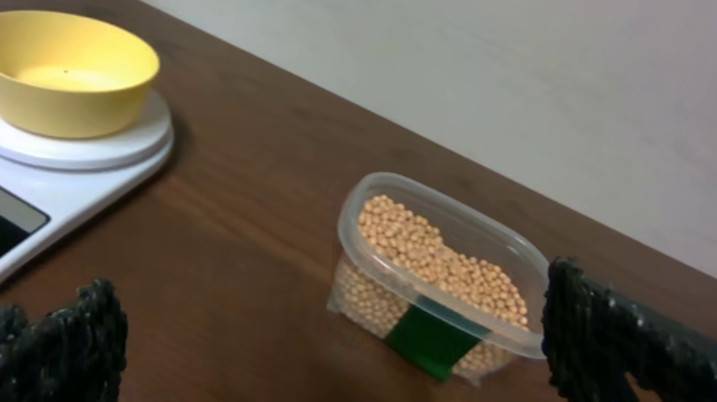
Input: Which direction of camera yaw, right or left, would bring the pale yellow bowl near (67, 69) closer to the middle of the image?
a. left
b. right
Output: a. left
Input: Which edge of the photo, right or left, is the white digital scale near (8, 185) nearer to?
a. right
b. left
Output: b. left
